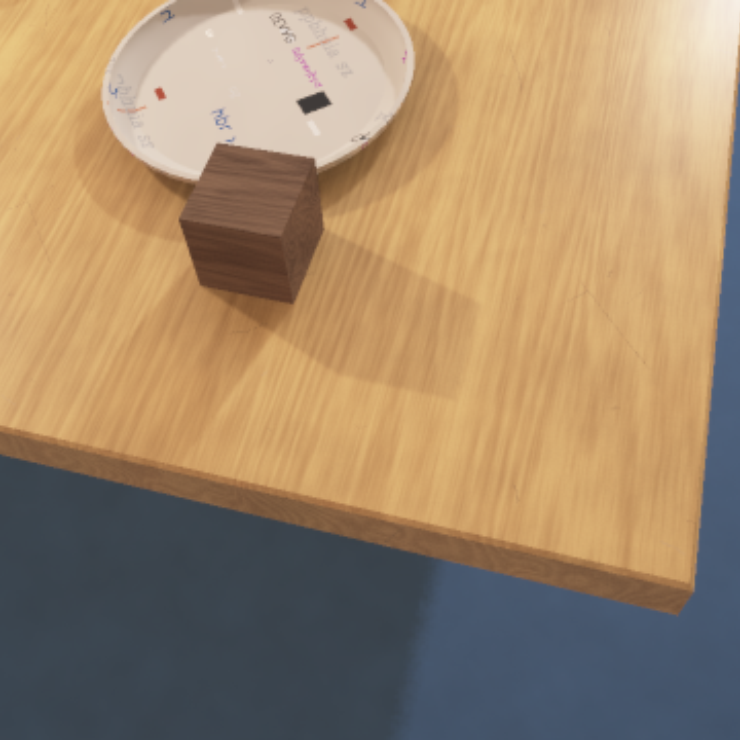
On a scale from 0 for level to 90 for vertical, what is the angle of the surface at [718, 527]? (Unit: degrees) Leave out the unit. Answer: 0
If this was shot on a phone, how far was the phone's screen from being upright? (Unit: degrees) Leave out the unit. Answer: 57
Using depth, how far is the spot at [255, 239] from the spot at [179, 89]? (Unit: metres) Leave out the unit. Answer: 0.16
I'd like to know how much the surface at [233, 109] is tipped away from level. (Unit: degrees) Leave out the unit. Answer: 0
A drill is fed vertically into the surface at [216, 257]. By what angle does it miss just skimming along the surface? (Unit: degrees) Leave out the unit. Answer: 0
